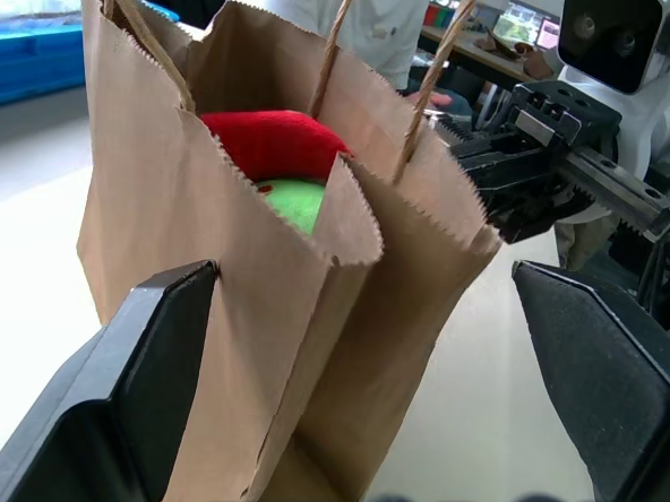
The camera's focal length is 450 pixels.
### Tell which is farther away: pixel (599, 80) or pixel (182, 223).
pixel (599, 80)

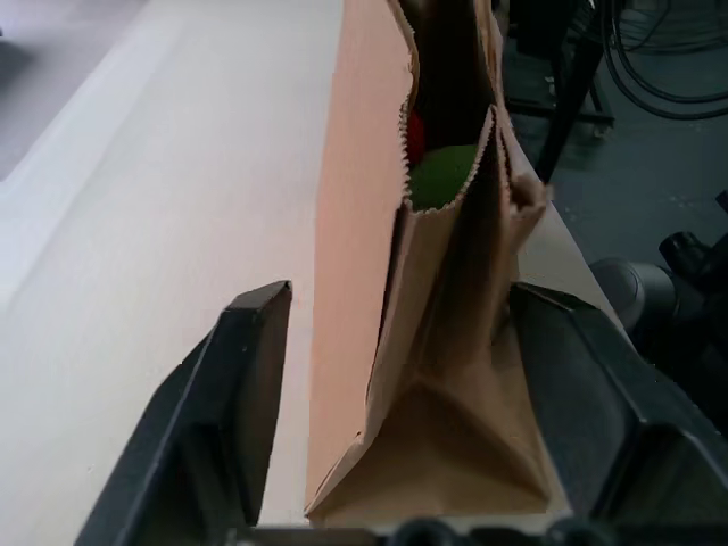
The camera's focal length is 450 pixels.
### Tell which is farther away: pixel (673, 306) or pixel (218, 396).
pixel (673, 306)

